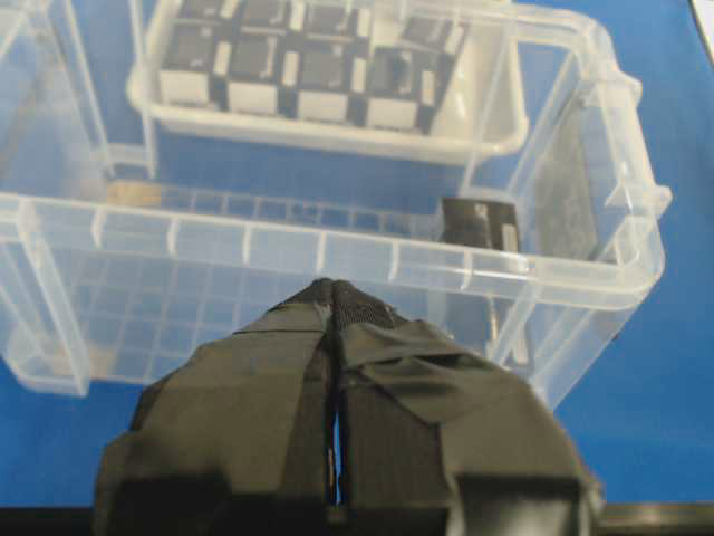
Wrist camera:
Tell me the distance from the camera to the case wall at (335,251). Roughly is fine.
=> about 29 cm
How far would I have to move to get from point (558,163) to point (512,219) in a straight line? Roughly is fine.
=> about 6 cm
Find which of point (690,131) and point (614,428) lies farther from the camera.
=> point (690,131)
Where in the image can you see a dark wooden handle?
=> no dark wooden handle in view
